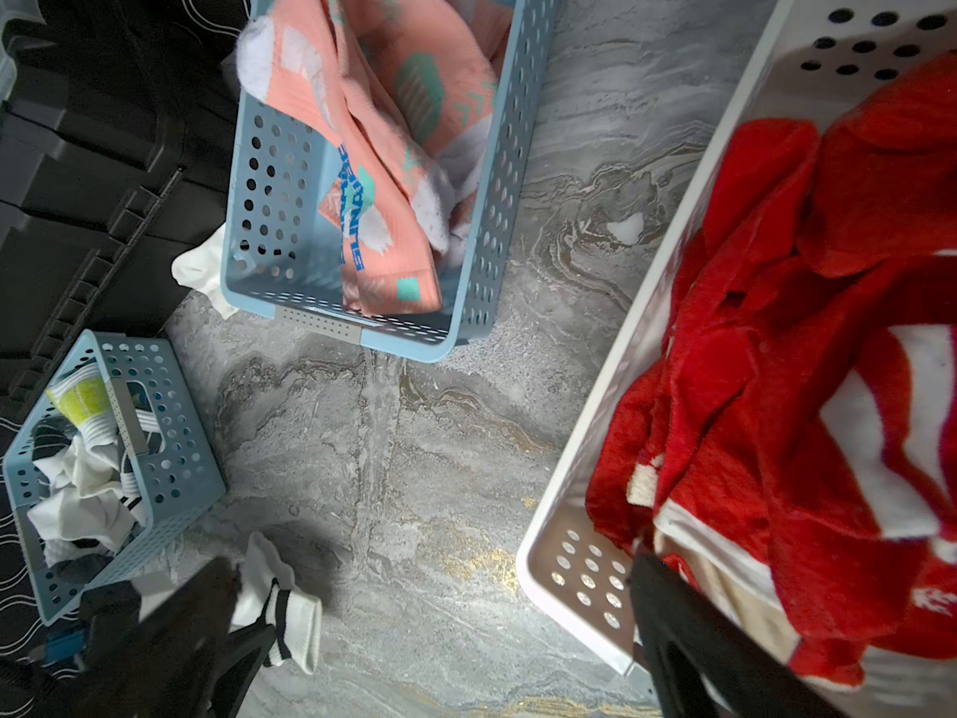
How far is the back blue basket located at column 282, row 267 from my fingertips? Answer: 319 mm.
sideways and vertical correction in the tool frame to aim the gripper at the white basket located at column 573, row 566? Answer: Right by 76 mm; down by 117 mm.
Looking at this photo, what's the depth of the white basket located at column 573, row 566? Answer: 229 mm.
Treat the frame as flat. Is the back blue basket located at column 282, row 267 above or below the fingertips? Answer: Above.
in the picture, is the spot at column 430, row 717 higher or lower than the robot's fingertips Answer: Lower.
